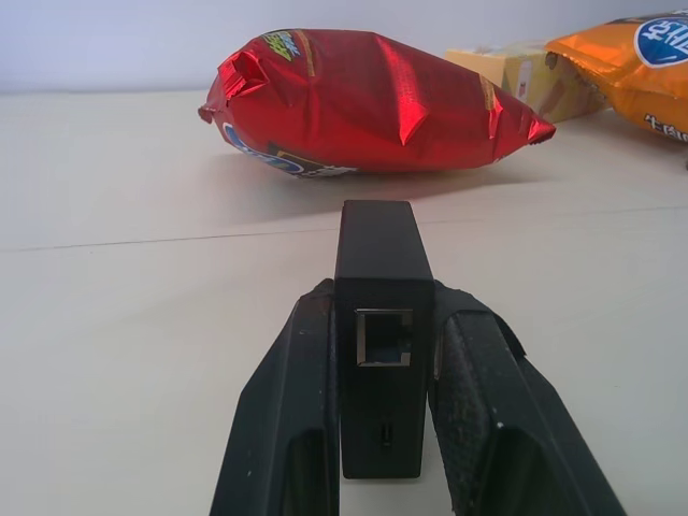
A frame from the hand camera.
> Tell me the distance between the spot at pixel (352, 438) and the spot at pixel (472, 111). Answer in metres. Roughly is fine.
The 3D distance between the spot at pixel (352, 438) and the spot at pixel (472, 111) comes to 0.21 m.
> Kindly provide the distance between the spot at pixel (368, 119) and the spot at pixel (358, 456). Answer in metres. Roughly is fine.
distance from the spot at pixel (368, 119) to the spot at pixel (358, 456) is roughly 0.17 m
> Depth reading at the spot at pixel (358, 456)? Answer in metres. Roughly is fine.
The depth of the spot at pixel (358, 456) is 0.09 m.
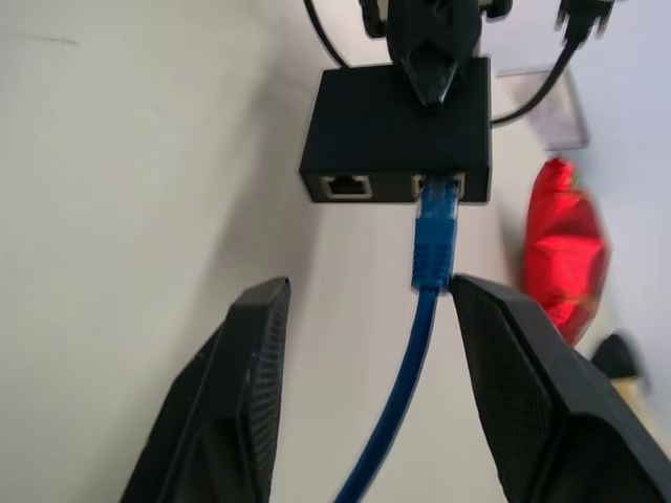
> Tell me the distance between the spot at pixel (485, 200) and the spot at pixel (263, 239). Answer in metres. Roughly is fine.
The 3D distance between the spot at pixel (485, 200) and the spot at pixel (263, 239) comes to 0.11 m.
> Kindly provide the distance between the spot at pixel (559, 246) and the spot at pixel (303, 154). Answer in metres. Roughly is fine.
distance from the spot at pixel (559, 246) to the spot at pixel (303, 154) is roughly 0.33 m
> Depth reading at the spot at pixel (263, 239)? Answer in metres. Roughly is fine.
The depth of the spot at pixel (263, 239) is 0.21 m.
